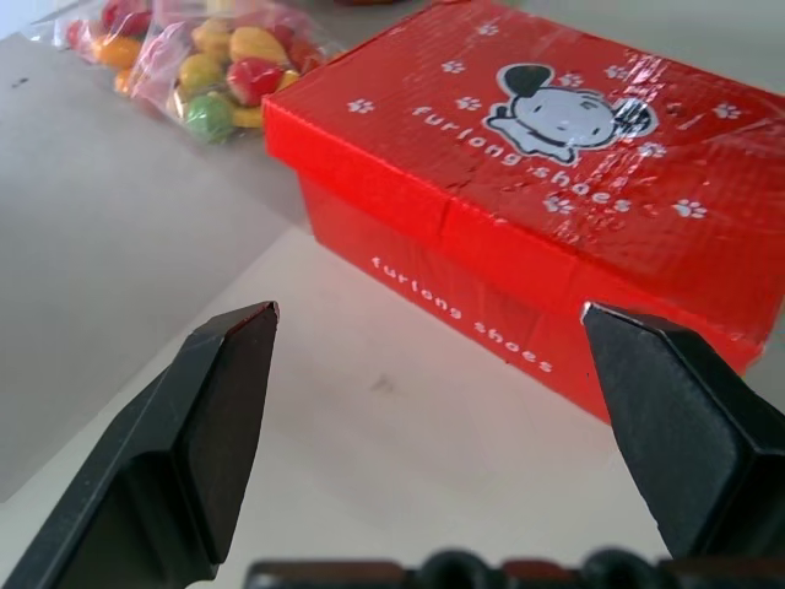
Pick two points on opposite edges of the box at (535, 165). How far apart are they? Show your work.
Physical size ≈ 15.4 cm
Endpoints: (478, 340), (579, 32)
Size in the image = sqrt((579 - 478)^2 + (340 - 32)^2) = 324 px
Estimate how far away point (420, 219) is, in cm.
17.4
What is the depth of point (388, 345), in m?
0.219
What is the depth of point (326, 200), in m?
0.217
